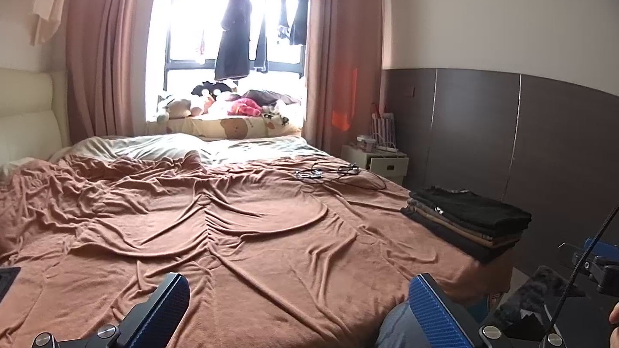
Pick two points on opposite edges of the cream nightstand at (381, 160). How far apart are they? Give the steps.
Real size: about 54.6 cm
Endpoints: (345, 145), (407, 171)
Size in the image = sqrt((407 - 345)^2 + (171 - 145)^2) = 67 px
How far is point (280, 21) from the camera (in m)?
2.05
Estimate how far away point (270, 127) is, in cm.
203.6
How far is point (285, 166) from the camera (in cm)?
126.3
